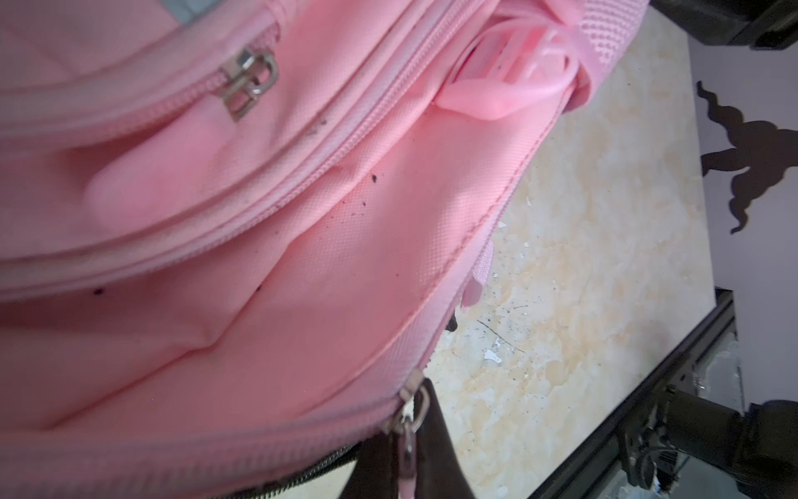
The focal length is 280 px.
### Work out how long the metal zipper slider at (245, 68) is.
Looks like 0.018 m.

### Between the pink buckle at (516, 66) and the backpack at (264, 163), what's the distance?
Around 0.082 m, point to point.

